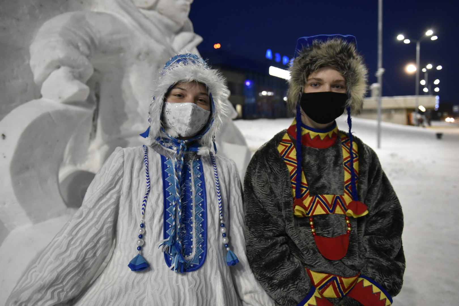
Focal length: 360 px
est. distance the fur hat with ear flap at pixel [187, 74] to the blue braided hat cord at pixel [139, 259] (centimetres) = 59.0
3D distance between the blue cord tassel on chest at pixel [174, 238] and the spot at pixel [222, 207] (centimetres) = 19.5
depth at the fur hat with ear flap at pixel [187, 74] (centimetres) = 117.4
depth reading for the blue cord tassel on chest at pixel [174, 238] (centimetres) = 110.1
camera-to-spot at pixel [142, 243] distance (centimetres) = 108.1
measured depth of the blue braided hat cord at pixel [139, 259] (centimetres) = 105.5
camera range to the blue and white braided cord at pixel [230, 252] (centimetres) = 116.0
